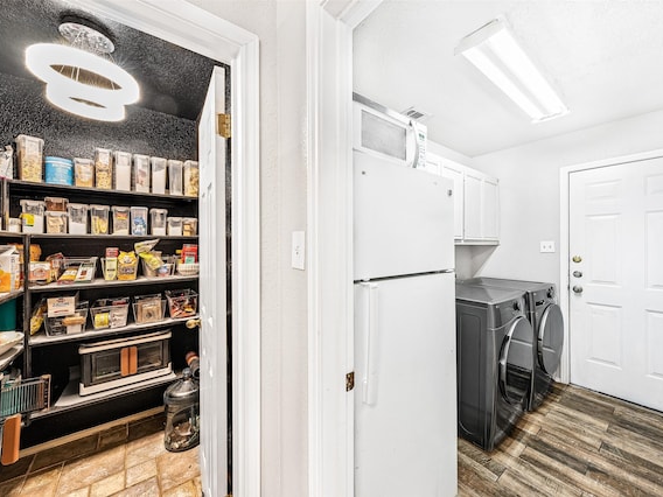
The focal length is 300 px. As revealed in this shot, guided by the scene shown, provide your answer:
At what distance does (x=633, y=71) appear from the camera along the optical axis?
5.87 feet

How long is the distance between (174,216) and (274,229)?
5.80 ft

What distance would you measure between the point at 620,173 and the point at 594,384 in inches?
71.9

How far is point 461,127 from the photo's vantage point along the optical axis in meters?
2.58

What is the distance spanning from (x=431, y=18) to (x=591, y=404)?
9.97 ft

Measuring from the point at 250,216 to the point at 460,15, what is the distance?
1288 mm

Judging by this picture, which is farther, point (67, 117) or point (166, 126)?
point (166, 126)

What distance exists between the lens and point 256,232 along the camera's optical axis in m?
1.03

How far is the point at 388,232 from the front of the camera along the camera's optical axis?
3.57 feet

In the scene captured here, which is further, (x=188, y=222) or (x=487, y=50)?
(x=188, y=222)

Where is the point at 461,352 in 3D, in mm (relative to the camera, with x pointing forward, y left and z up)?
(1870, -816, -655)

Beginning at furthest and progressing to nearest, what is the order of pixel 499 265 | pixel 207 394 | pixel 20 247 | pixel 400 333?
pixel 499 265
pixel 20 247
pixel 207 394
pixel 400 333

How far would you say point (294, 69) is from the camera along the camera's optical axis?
981mm

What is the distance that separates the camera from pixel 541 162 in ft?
9.54

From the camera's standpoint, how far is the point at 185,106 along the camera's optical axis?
7.30ft

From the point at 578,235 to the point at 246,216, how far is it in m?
3.02

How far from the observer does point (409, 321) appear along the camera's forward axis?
3.81 ft

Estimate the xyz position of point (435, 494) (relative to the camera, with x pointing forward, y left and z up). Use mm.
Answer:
(1320, -462, -1086)

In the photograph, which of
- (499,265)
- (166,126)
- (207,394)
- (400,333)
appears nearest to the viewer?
(400,333)

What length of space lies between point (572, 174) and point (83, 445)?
14.3 feet

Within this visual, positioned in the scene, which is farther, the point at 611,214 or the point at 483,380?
the point at 611,214

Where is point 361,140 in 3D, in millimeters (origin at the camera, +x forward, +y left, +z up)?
(1117, -112, 402)

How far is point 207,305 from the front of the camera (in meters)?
1.44
